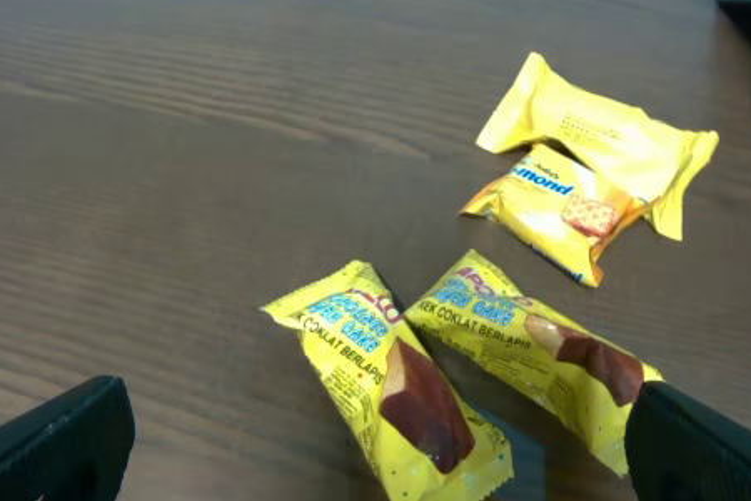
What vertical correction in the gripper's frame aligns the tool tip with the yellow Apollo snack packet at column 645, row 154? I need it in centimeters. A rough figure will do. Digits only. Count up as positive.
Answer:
-2
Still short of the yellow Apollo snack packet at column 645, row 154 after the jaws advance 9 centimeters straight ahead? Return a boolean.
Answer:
True
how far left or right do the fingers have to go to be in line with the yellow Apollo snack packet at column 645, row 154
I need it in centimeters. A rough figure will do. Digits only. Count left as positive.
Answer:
-14
